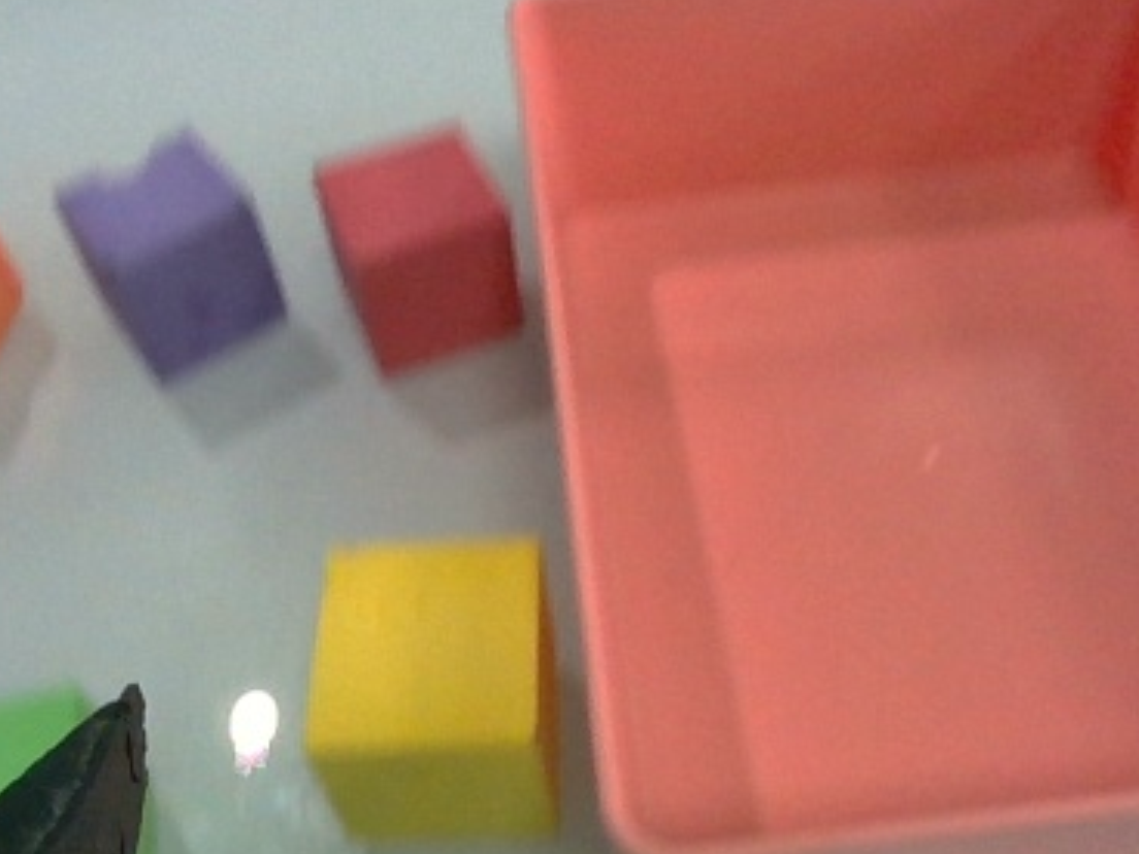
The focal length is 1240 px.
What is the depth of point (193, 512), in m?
0.470
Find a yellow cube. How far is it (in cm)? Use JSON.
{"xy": [431, 722], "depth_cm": 32.7}
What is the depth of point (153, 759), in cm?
40.3
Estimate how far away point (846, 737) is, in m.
0.380
